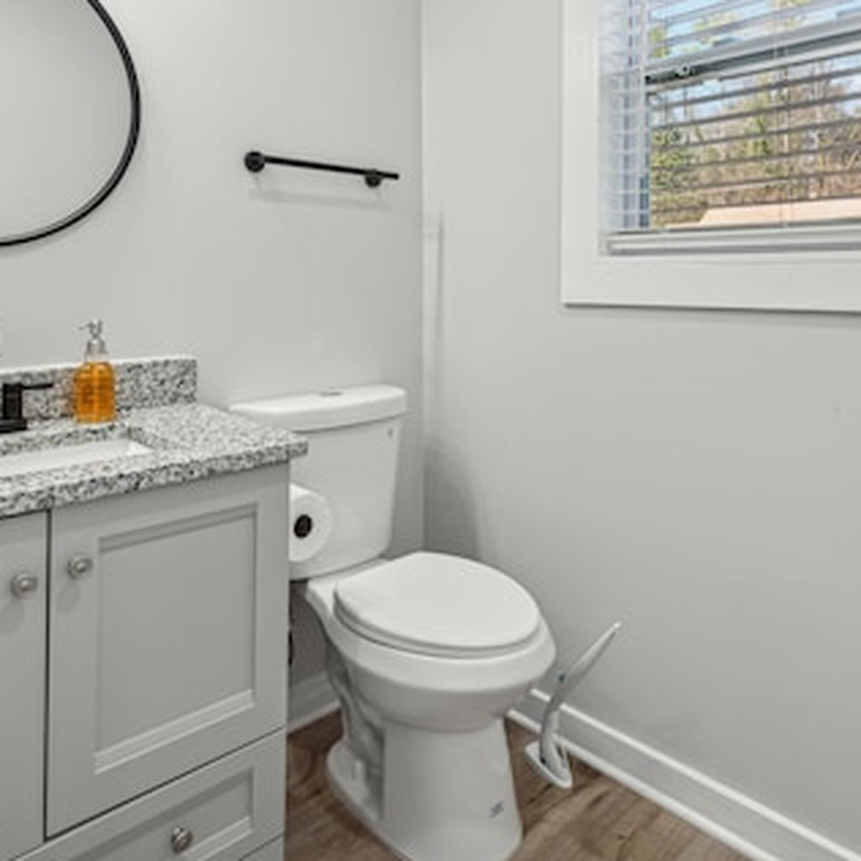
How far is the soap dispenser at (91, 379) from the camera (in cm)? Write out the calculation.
Opposite edges: (94, 320), (94, 425)
True size ≈ 20.6 cm
Apparent size = 425 - 320 = 105 px
Focal length ≈ 790 px
Depth = focal length * true size / apparent size = 790 * 20.6 / 105 = 155.0 cm
